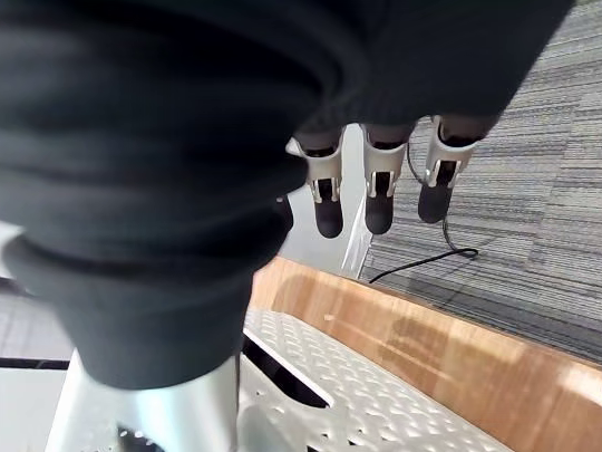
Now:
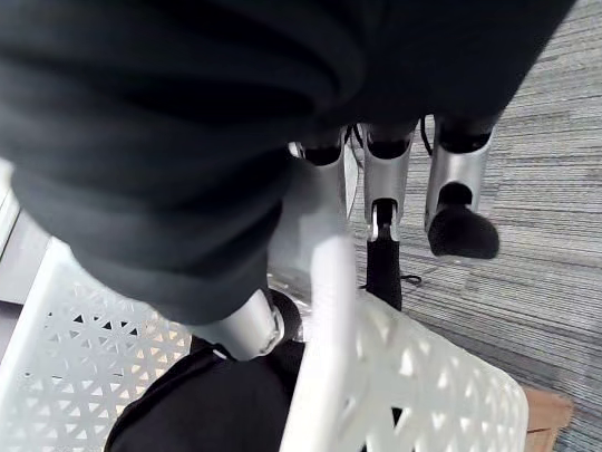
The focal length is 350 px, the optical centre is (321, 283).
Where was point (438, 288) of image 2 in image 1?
[497, 261]
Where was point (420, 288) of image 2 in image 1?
[475, 261]
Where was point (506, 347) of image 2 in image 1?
[580, 323]
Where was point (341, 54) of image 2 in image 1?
on the gripper
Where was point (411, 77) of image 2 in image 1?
on the gripper
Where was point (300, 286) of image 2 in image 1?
moved
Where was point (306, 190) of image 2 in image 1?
moved
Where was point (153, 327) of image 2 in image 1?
hidden
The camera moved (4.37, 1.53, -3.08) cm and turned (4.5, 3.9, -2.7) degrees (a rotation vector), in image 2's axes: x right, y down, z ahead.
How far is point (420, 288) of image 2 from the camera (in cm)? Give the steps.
In image 1: (475, 261)
Lens distortion: small
With the camera's turn undone = (475, 261) rotated by (-4.5, -3.9, 2.7) degrees = (447, 295)
Shift in x = 447 - 420 = 27 px
Pixels from centre = 447 - 321 = 126 px
Depth = (focal length · move right - pixels from centre · move ahead) / shift = (350 · 4.37 - 126 · (-3.08)) / 27 = (1529.5 - (-388.08)) / 27 = 1917.58 / 27 = 71.0 cm
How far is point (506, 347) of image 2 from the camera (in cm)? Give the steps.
In image 1: (580, 323)
Lens distortion: small
With the camera's turn undone = (580, 323) rotated by (-4.5, -3.9, 2.7) degrees = (545, 360)
Shift in x = 545 - 506 = 39 px
Pixels from centre = 545 - 321 = 224 px
Depth = (focal length · move right - pixels from centre · move ahead) / shift = (350 · 4.37 - 224 · (-3.08)) / 39 = (1529.5 - (-689.92)) / 39 = 2219.42 / 39 = 56.9 cm
